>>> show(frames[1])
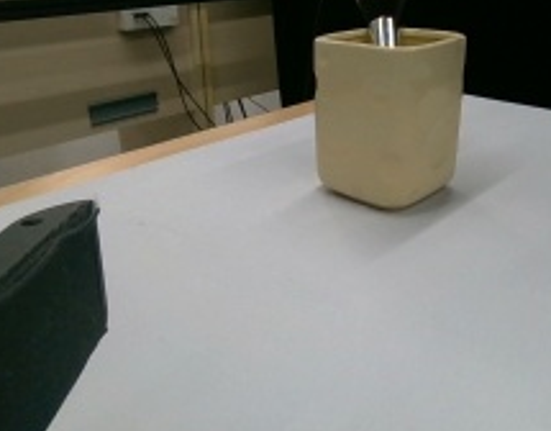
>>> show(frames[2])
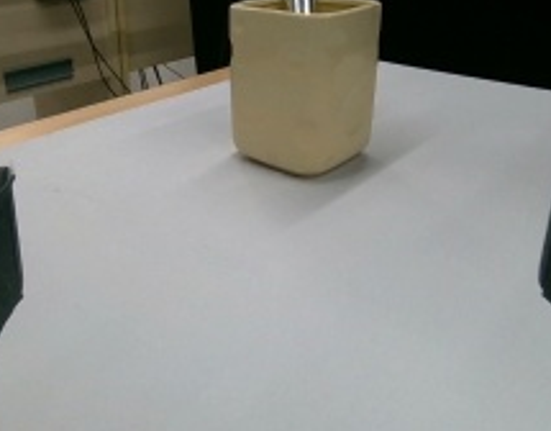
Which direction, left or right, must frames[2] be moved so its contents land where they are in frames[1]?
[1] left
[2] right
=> 2
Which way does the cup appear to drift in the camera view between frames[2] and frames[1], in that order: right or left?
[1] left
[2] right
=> 2
